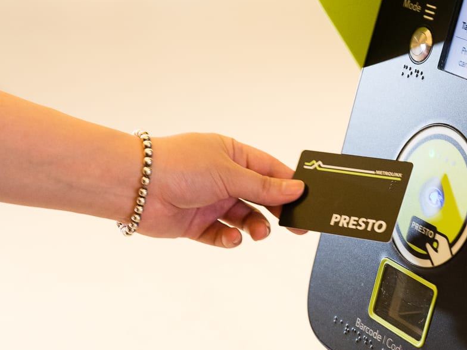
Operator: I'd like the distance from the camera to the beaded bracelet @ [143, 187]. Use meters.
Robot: 1.22 meters.
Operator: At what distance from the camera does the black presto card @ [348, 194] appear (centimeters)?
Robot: 112 centimeters.
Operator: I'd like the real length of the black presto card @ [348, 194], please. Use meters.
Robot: 0.08 meters.
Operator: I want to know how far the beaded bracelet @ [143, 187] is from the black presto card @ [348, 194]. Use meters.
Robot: 0.17 meters.
